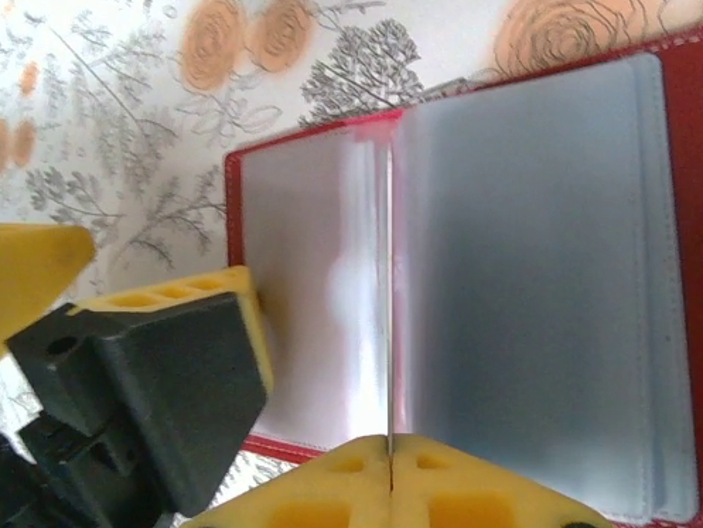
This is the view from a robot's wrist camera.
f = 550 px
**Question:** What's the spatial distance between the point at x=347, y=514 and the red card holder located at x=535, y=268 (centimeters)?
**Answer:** About 7.3 cm.

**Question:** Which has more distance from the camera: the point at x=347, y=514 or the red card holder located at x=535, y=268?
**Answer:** The red card holder located at x=535, y=268 lies farther out.

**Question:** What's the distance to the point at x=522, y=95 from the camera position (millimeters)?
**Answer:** It's about 126 mm away.

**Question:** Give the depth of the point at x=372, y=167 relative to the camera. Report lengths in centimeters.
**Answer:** That's 15.6 cm.

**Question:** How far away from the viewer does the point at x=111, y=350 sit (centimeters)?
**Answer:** About 11.9 cm from the camera.

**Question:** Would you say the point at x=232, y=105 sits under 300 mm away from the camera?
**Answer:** Yes

